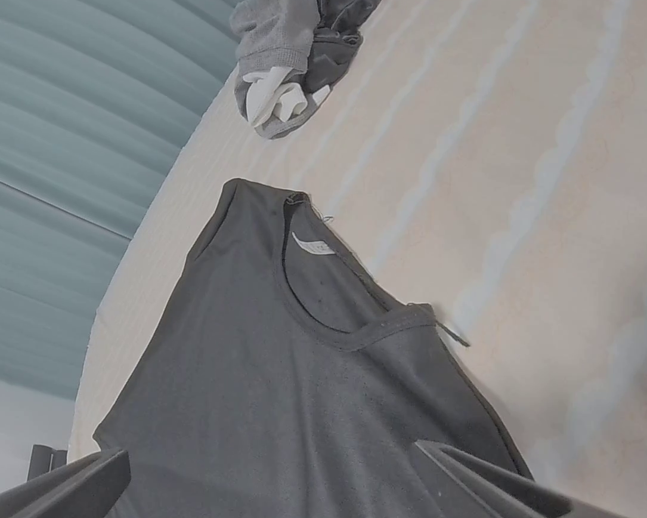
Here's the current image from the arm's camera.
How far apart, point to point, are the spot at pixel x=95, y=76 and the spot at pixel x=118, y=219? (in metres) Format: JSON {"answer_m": 0.77}
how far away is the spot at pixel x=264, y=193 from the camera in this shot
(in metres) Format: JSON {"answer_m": 0.35}
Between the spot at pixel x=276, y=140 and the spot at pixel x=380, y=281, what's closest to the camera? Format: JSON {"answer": "spot at pixel x=380, y=281"}
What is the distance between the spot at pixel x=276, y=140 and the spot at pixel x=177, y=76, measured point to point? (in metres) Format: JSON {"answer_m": 1.31}
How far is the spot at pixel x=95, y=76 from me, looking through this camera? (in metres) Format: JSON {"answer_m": 1.11}
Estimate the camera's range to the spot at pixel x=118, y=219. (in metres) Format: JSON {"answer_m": 1.48}
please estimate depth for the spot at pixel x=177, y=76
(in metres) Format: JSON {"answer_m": 1.31}
